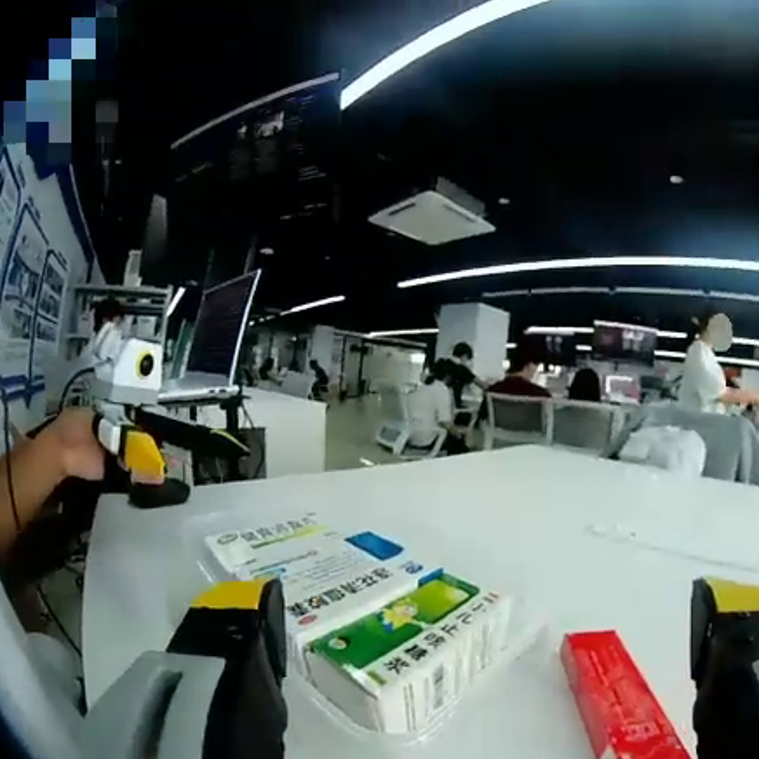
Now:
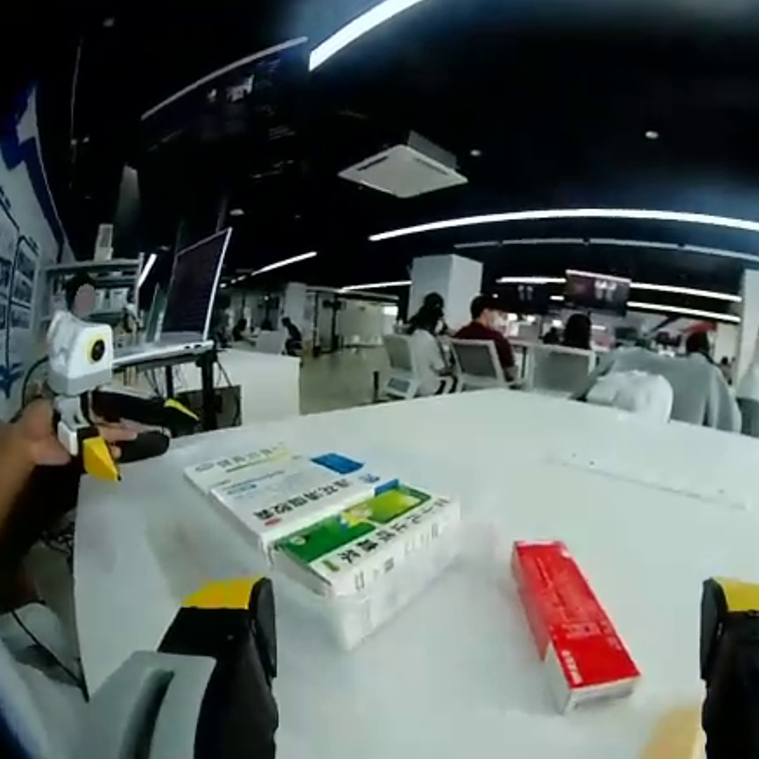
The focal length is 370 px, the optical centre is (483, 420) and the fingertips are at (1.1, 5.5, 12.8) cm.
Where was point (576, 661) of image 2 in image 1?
out of view
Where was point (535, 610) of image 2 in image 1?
[590, 709]
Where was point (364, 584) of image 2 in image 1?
[413, 696]
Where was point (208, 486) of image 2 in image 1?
[232, 565]
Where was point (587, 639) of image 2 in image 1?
[646, 741]
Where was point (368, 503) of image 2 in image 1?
[411, 598]
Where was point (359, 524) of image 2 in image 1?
[404, 625]
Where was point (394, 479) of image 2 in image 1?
[438, 568]
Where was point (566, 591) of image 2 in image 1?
[623, 687]
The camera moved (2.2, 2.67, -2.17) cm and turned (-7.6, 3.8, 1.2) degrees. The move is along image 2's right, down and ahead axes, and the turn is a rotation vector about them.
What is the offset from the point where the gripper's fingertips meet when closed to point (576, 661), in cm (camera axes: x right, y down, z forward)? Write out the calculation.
Match in image 1: out of view, so can't triangulate
Estimated depth: about 15.3 cm
Right of the camera: about 4.7 cm
Down from the camera: about 12.1 cm
Offset = (right, down, depth) - fingertips = (4.7, 12.1, 15.3) - (1.1, 5.5, 12.8) = (3.6, 6.6, 2.5) cm
Would the fingertips close on that exact spot? no
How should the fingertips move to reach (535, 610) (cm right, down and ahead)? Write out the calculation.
Match in image 1: (590, 709)
Lens distortion: too large to triangulate
Estimated depth: about 20.3 cm
Right of the camera: about 3.2 cm
Down from the camera: about 11.6 cm
Offset = (right, down, depth) - fingertips = (3.2, 11.6, 20.3) - (1.1, 5.5, 12.8) = (2.1, 6.1, 7.5) cm
Would the fingertips close on that exact spot? no
